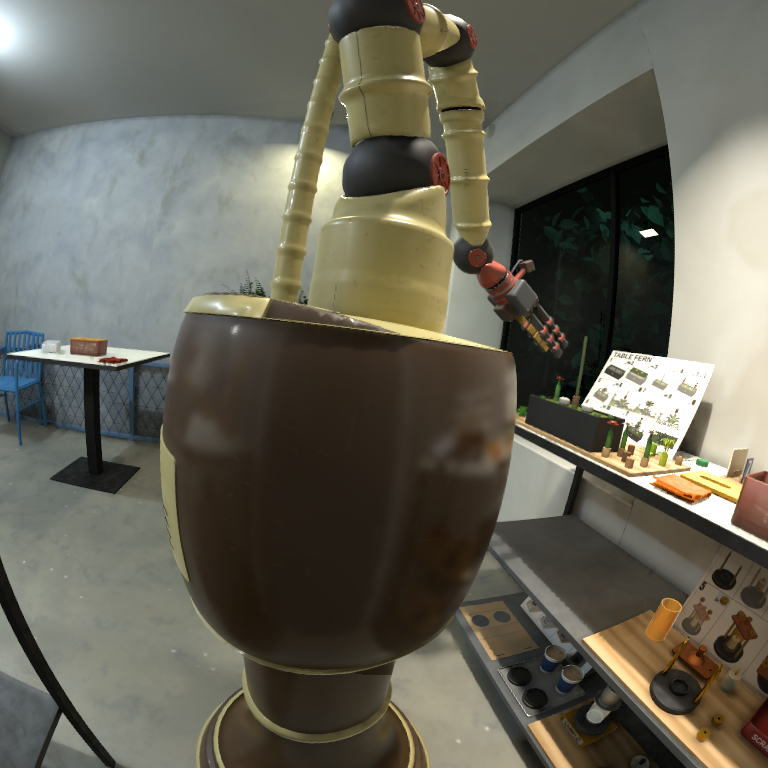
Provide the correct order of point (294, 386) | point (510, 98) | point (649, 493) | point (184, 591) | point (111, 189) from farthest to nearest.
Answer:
point (111, 189), point (510, 98), point (184, 591), point (649, 493), point (294, 386)

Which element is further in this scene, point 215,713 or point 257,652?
point 215,713

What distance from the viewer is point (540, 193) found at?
2343 millimetres

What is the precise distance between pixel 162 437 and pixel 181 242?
2747mm

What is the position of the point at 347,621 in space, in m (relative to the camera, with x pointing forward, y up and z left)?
(0.257, -0.193, 0.030)

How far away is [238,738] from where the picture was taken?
44.5 cm

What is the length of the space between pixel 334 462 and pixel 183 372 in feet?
0.463

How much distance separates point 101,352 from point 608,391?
2.379 meters

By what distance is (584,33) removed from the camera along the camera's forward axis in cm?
104.0

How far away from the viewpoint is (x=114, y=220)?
2.229m

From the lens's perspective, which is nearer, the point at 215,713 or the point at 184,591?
the point at 215,713

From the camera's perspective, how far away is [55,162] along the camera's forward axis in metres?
1.947

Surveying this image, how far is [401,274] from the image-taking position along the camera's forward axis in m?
0.343

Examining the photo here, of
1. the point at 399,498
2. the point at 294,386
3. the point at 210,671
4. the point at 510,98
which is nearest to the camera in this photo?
the point at 294,386

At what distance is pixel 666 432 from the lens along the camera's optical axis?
30.22 inches

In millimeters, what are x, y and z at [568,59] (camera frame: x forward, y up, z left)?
(1258, 1735, -986)

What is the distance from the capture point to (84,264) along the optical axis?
2222mm

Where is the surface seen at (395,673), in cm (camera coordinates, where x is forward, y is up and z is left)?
(95.4, -94.8, -3.8)

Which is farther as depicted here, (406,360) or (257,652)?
(257,652)

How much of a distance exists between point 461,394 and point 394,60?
35.8 centimetres

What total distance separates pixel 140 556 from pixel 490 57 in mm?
3095

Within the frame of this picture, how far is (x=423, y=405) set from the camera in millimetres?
253

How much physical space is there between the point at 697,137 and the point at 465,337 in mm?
2226
